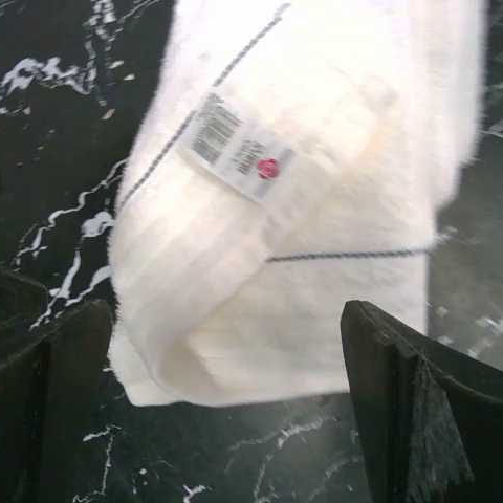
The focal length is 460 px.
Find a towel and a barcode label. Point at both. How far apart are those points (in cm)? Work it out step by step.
Towel: pixel (306, 140), depth ~ 19.0 cm
Barcode label: pixel (220, 126), depth ~ 18.9 cm
Gap in the image plane ~ 3.6 cm
Depth gap = 19.0 - 18.9 = 0.1 cm
Straight-line distance = sqrt(gap in the image plane**2 + depth gap**2) = sqrt(3.6**2 + 0.1**2) = 3.6 cm
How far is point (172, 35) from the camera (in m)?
0.225
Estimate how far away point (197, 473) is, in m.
0.250
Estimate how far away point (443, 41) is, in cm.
19.6
